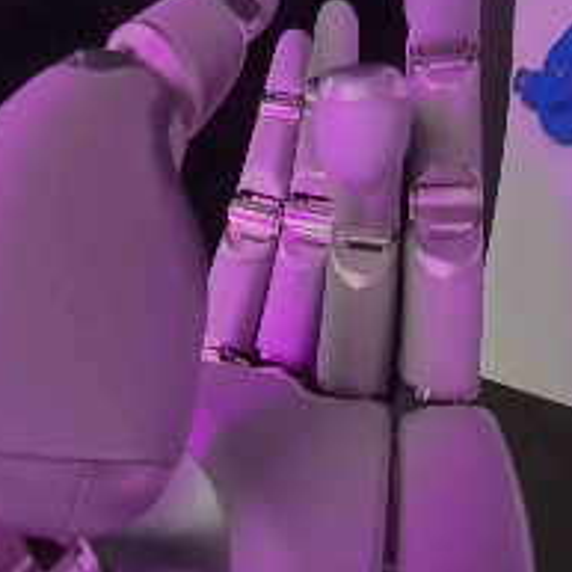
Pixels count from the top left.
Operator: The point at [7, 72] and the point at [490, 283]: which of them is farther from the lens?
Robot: the point at [7, 72]
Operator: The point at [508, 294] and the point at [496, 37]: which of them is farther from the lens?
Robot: the point at [496, 37]
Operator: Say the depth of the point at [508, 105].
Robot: roughly 28.6 cm
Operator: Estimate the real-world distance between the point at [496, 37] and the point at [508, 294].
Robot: roughly 18.9 cm
